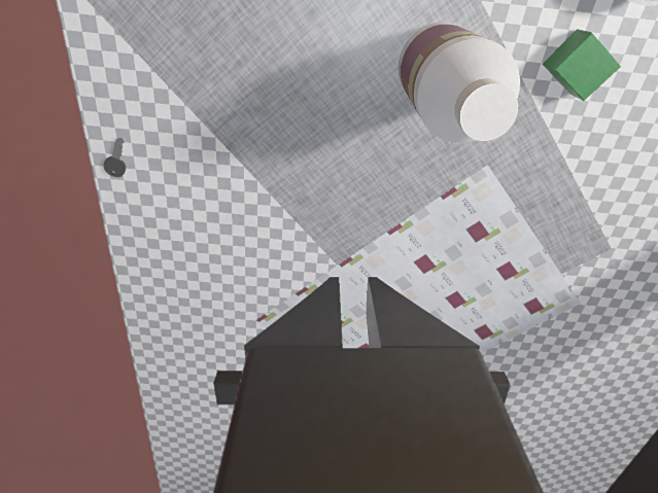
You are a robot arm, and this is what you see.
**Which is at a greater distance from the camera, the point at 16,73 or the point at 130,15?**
point at 16,73

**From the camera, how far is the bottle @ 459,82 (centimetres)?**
23.9

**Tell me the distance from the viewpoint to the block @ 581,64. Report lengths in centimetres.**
32.2

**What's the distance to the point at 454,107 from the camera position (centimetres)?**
24.2

